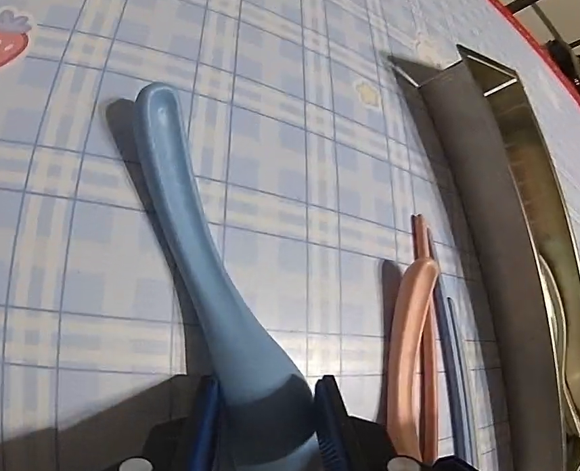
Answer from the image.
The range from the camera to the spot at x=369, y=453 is 8.2 cm.
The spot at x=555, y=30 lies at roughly 127.5 cm from the camera.
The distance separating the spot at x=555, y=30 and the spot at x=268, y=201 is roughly 176.6 cm.
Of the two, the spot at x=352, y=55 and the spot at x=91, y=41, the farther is the spot at x=352, y=55.
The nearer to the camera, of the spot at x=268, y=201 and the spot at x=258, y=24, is the spot at x=268, y=201.
